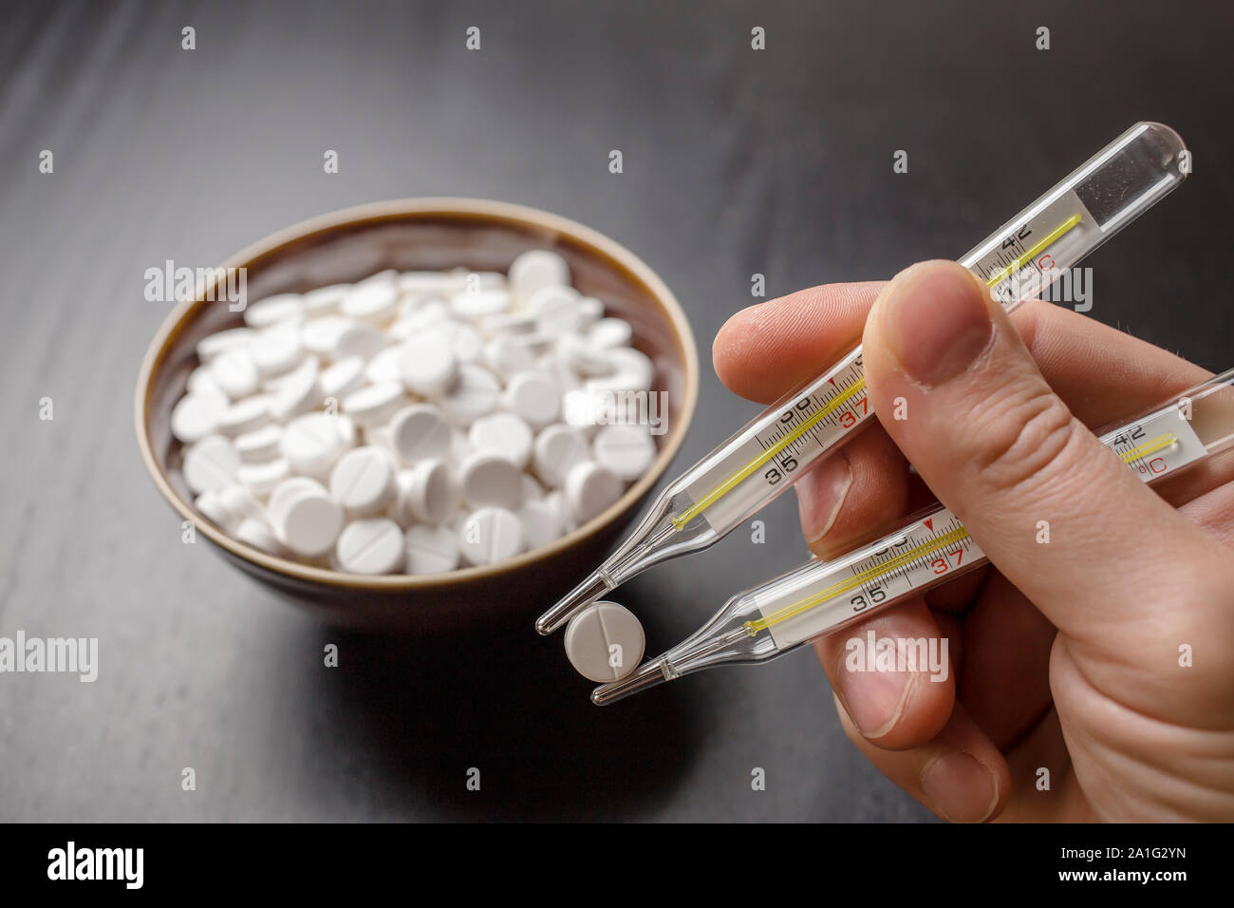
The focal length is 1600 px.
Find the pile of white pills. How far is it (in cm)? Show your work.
Pixel: (412, 420)
Endpoints: (183, 450), (649, 387)
Span in the image = √((649 - 183)² + (450 - 387)²) = 470 px
Actual span ≈ 8.8 cm
Distance = focal length × actual span / span in the image = 1600 × 8.8 / 470 = 30.0 cm
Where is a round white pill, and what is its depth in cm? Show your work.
Pixel: (605, 641)
Endpoints: (566, 652), (642, 632)
Span in the image = √((642 - 566)² + (652 - 632)²) = 79 px
Actual span ≈ 1.2 cm
Distance = focal length × actual span / span in the image = 1600 × 1.2 / 79 = 24.3 cm
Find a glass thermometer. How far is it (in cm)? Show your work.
Pixel: (842, 385)
Endpoints: (541, 632), (1177, 138)
Span in the image = √((1177 - 541)² + (632 - 138)²) = 805 px
Actual span ≈ 12.4 cm
Distance = focal length × actual span / span in the image = 1600 × 12.4 / 805 = 24.6 cm
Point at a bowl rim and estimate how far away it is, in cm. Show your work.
Pixel: (424, 212)
Endpoints: (139, 439), (686, 325)
Span in the image = √((686 - 139)² + (439 - 325)²) = 559 px
Actual span ≈ 10.6 cm
Distance = focal length × actual span / span in the image = 1600 × 10.6 / 559 = 30.3 cm
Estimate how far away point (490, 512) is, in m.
0.283
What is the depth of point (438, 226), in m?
0.324
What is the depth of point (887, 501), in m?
0.267
